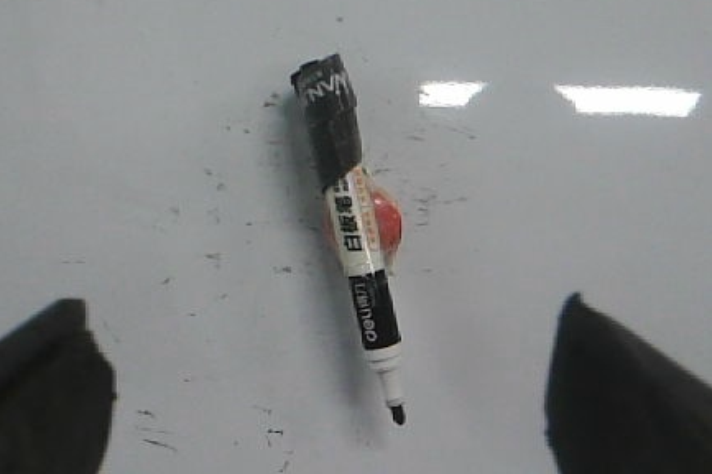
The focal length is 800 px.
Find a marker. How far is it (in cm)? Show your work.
Position in the image: (323, 88)
Endpoints: (315, 61), (397, 366)
Size in the image = √((397 − 315)² + (366 − 61)²) = 316 px
True size ≈ 11.5 cm
Distance from the camera = focal length × true size ÷ size in the image = 800 × 11.5 ÷ 316 = 29.1 cm
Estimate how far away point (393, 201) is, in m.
0.32
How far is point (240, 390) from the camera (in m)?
0.32
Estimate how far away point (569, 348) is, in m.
0.11
